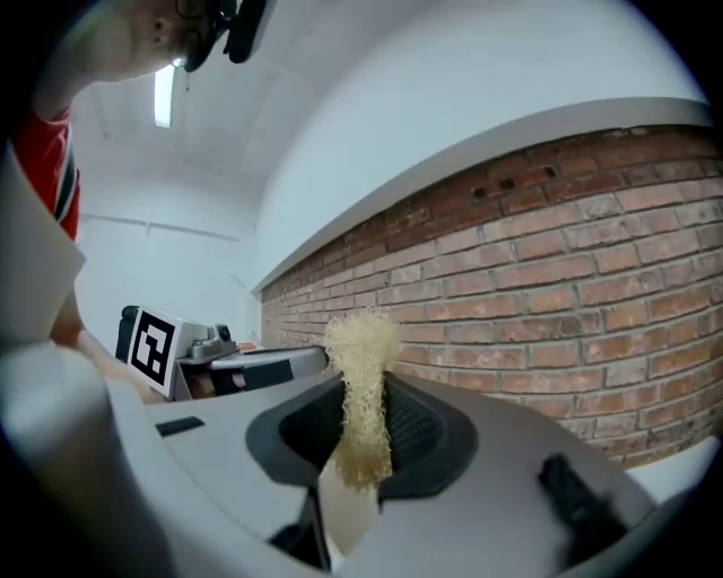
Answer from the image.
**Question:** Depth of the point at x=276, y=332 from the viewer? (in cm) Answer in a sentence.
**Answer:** Seen from the camera, the point at x=276, y=332 lies at a depth of 147.0 cm.

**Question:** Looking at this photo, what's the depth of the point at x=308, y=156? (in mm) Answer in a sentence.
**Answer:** The point at x=308, y=156 appears at a camera distance of 944 mm.

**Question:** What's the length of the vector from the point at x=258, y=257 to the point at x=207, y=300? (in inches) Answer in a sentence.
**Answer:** The vector from the point at x=258, y=257 to the point at x=207, y=300 has a length of 34.6 in.

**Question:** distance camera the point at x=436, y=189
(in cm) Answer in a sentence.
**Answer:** The range from the camera to the point at x=436, y=189 is 47.0 cm.

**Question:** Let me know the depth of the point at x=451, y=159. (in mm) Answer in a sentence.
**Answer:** In this image, the depth of the point at x=451, y=159 is roughly 338 mm.

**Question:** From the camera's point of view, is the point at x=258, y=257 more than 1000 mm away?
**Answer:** Yes

